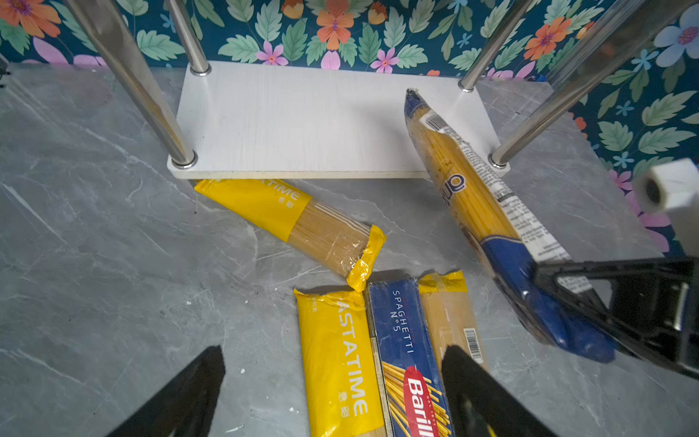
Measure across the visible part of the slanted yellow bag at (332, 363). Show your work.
Real size ≈ 8.1 cm
Opposite edges: (304, 367), (373, 359)
Size in pixels = √((373 - 304)² + (367 - 359)²) = 69 px
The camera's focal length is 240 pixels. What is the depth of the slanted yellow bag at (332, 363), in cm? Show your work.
Depth = focal length · real size / size in pixels = 240 · 8.1 / 69 = 28.2 cm
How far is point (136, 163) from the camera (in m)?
0.37
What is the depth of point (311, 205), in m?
0.35
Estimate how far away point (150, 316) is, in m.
0.30
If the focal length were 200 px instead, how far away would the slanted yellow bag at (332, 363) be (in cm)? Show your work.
Depth = focal length · real size / size in pixels = 200 · 8.1 / 69 = 23.5 cm
